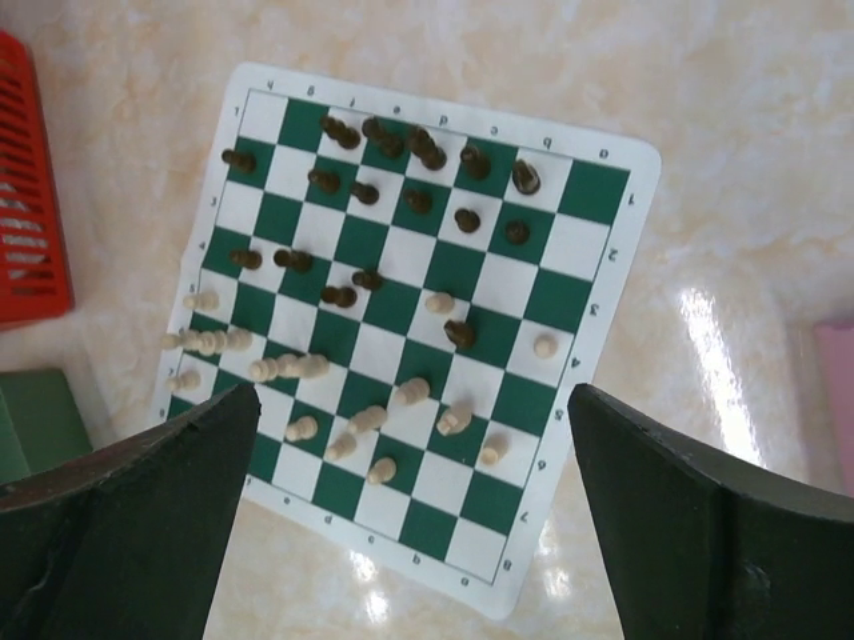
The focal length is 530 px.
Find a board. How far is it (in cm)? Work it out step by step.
Pixel: (455, 520)
Edges: (315, 530), (452, 104)
Size in the image = √((452 − 315)² + (530 − 104)²) = 447 px
True size ≈ 33.4 cm
Depth = focal length × true size / size in the image = 530 × 33.4 / 447 = 39.6 cm
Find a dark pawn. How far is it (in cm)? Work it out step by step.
Pixel: (242, 160)
Edges: (222, 158), (255, 164)
Size in the image = √((255 − 222)² + (164 − 158)²) = 34 px
True size ≈ 2.5 cm
Depth = focal length × true size / size in the image = 530 × 2.5 / 34 = 39.0 cm
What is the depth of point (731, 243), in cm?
31.9
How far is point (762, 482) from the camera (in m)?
0.08
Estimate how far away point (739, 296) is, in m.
0.32
